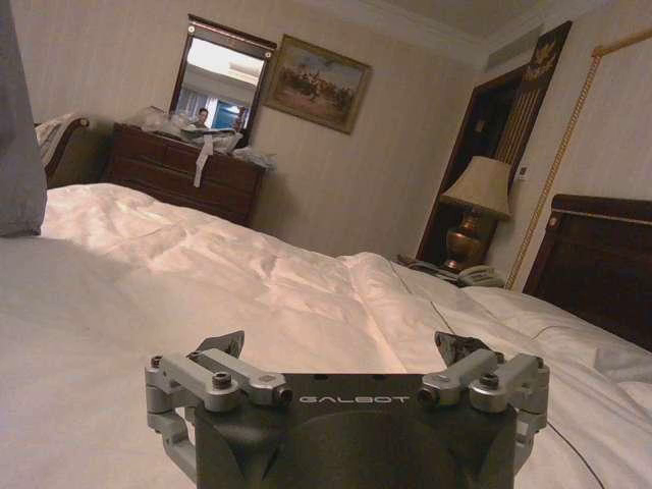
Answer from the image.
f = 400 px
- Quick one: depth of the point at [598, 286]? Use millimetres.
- About 1653 mm.
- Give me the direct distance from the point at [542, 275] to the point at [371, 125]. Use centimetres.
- About 220.3 cm.
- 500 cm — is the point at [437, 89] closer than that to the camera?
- Yes.
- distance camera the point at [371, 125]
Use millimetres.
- About 3674 mm.
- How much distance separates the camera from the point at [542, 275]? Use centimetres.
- About 199.0 cm.
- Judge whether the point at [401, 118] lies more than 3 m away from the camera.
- Yes.
